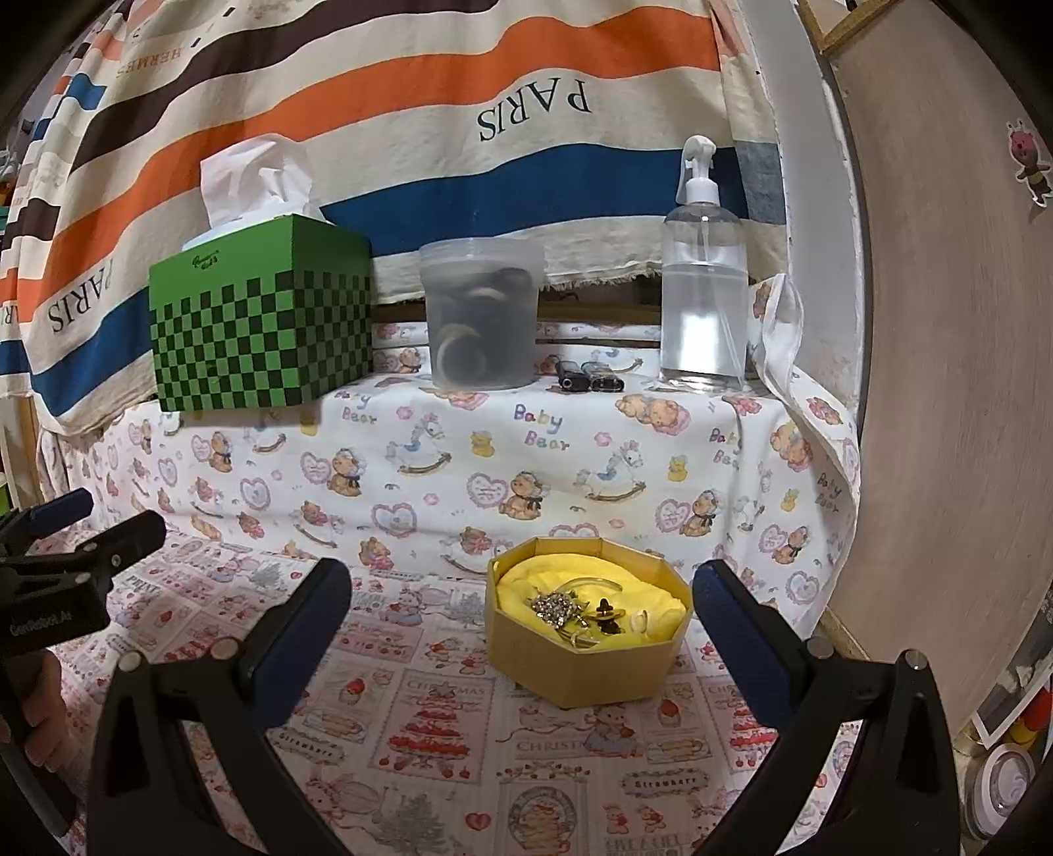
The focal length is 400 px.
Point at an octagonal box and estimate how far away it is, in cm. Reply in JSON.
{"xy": [568, 675], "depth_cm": 16.4}
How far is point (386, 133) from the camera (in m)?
0.264
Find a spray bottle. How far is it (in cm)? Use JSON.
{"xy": [703, 239], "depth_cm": 25.1}
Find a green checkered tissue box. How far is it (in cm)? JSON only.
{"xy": [261, 313], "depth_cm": 21.9}
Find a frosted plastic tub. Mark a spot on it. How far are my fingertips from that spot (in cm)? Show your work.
Where the fingertips would meet: pixel (526, 554), depth ~ 12.9 cm
Frosted plastic tub: pixel (480, 284), depth ~ 24.7 cm
Forward = object depth - fingertip depth = 24.7 - 12.9 = 11.8 cm
Right of the fingertips ~ -2.9 cm
Down from the fingertips ~ -14.1 cm
Distance = sqrt(forward**2 + right**2 + down**2) = sqrt(11.8**2 + (-2.9)**2 + (-14.1)**2) = 18.6 cm
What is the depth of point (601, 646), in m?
0.188
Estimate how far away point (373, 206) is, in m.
0.299
